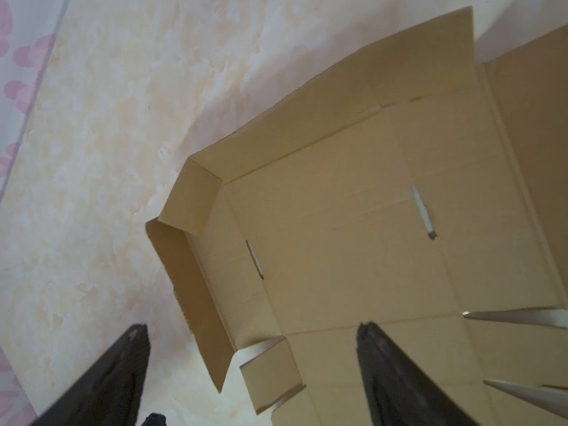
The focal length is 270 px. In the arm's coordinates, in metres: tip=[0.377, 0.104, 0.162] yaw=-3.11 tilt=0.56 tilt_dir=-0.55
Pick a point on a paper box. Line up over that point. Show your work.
Paper box: pixel (348, 236)
Where the gripper would land: (332, 219)
Error right in the picture ≈ 0.013 m
Error up in the picture ≈ -0.011 m
Picture right, in the arm's axes = (cos(yaw), sin(yaw)) = (cos(-3.11), sin(-3.11)) = (-1.000, -0.032)
Picture up, in the arm's axes = (-sin(yaw), cos(yaw)) = (0.032, -1.000)
Move = error right × picture right + error up × picture up = 0.013 × (-1.000, -0.032) + (-0.011) × (0.032, -1.000) = (-0.013, 0.011) m
Goal = tip + move = (0.377, 0.104) + (-0.013, 0.011) = (0.364, 0.115) m
Distance to move = √((-0.013)² + 0.011²) = 0.017 m
Lined up before moving (within 0.02 m)? 0.017 < 0.02, so yes
